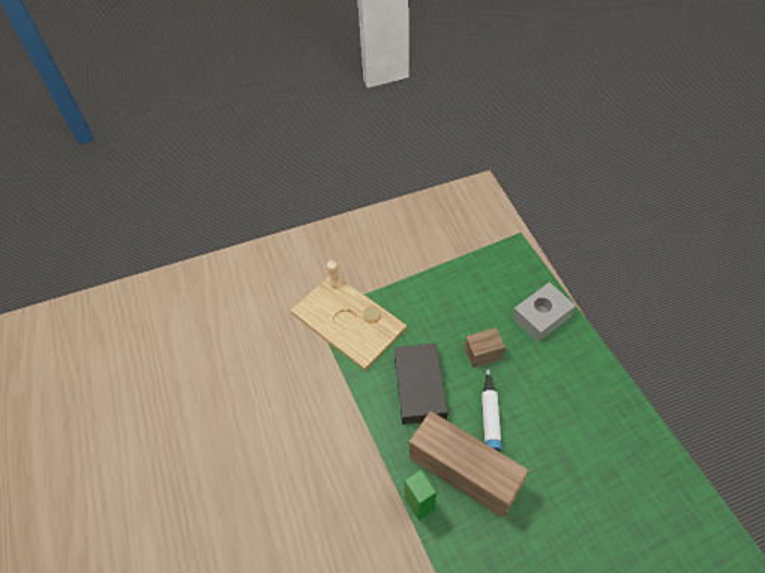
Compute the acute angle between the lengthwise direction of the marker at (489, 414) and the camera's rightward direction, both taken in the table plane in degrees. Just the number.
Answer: 88
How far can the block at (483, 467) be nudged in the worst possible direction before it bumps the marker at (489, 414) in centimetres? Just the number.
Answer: 1
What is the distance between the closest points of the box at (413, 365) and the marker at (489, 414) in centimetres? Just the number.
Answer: 4
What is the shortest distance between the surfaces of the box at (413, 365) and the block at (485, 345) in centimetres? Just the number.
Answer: 3
